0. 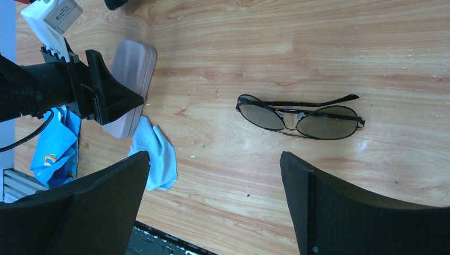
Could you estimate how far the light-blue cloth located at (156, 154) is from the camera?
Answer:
Around 37.4 centimetres.
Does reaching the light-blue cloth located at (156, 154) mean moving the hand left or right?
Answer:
Left.
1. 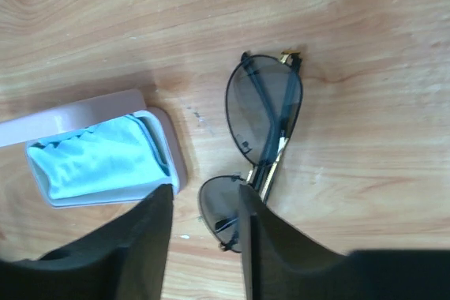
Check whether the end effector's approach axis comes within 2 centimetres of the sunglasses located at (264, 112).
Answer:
No.
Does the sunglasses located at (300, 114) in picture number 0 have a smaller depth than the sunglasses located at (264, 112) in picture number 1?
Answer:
No.
